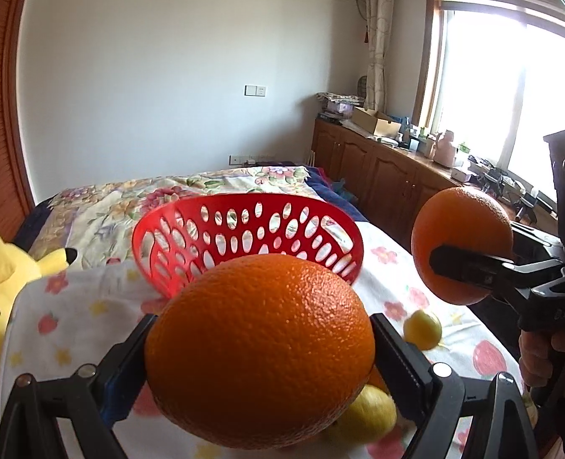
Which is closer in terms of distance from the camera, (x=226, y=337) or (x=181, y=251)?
(x=226, y=337)

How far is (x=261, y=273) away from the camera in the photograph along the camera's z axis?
82mm

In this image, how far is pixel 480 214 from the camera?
116mm

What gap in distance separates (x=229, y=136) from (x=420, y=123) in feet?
4.89

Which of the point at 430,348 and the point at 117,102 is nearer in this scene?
the point at 430,348

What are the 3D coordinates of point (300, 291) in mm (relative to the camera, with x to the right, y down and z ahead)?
(6, 19, 79)

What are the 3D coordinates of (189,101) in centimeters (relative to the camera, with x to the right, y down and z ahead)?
(-67.3, -96.4, 165.7)

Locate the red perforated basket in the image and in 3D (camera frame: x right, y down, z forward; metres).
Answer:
(247, 234), at (-0.051, 0.007, 0.374)

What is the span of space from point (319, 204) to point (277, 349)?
289mm

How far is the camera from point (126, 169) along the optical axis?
1.71m

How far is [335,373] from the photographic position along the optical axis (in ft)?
0.23

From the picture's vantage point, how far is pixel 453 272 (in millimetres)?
119

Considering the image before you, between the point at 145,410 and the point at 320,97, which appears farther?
the point at 320,97

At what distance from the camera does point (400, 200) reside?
1480 millimetres

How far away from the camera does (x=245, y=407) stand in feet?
0.20

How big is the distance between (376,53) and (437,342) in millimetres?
2110

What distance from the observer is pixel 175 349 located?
0.220 feet

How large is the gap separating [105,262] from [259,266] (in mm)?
796
